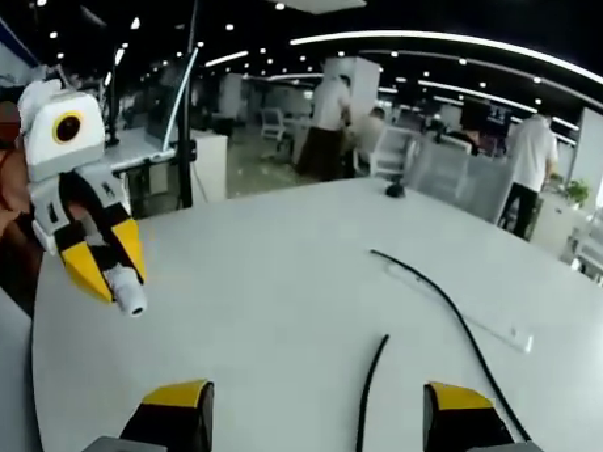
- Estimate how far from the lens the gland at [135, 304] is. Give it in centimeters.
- Measured from the camera, the gland at [135, 304] is 14.5 cm away.
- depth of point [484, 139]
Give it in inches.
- From the lens, point [484, 139] is about 98.6 in away.
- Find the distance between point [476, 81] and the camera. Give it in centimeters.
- Point [476, 81] lies at roughly 415.8 cm from the camera.
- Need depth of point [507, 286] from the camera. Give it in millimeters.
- The camera sees point [507, 286] at a depth of 467 mm.
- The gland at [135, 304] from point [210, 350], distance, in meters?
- The Euclidean distance from the gland at [135, 304] to point [210, 350] measures 0.170 m.
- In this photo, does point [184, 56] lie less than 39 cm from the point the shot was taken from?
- no
